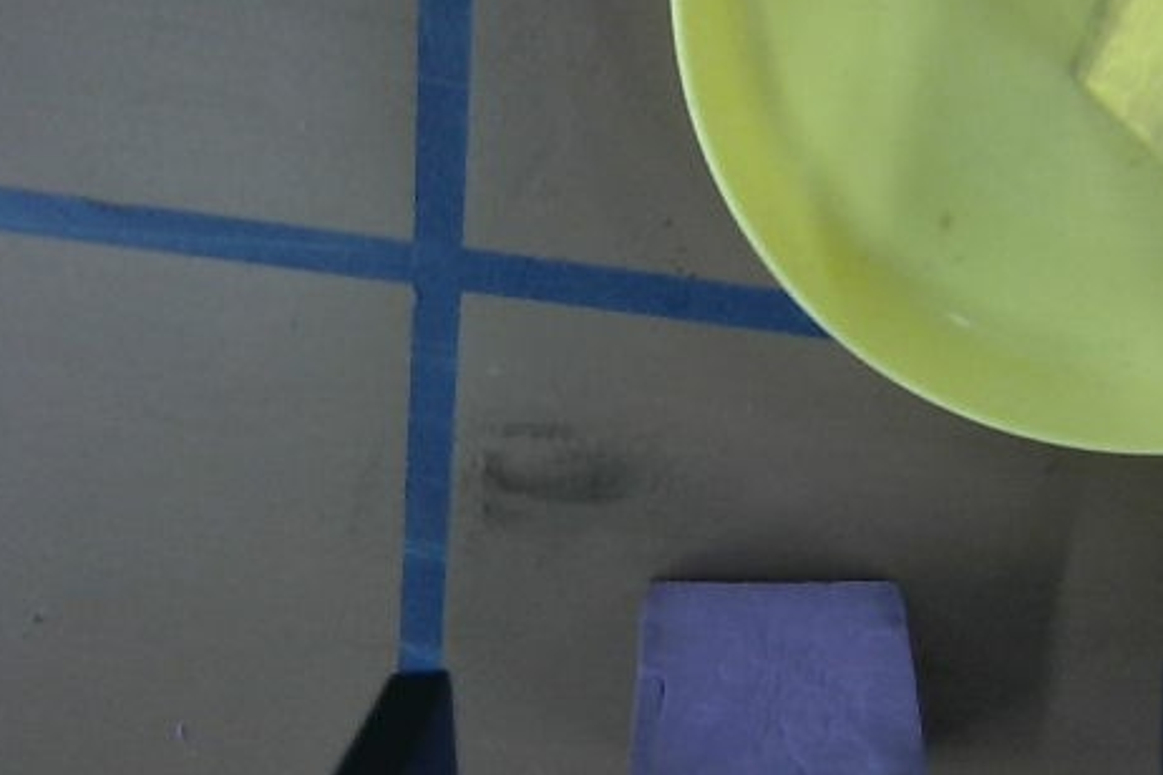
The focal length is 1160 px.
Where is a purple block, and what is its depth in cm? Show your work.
Location: (776, 708)
Opposite edges: (635, 720), (917, 720)
Apparent size = 917 - 635 = 282 px
Real size ~ 5.6 cm
Depth = focal length * real size / apparent size = 1160 * 5.6 / 282 = 23.0 cm
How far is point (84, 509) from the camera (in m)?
0.270
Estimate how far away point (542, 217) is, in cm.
23.8
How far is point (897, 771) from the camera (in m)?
0.218
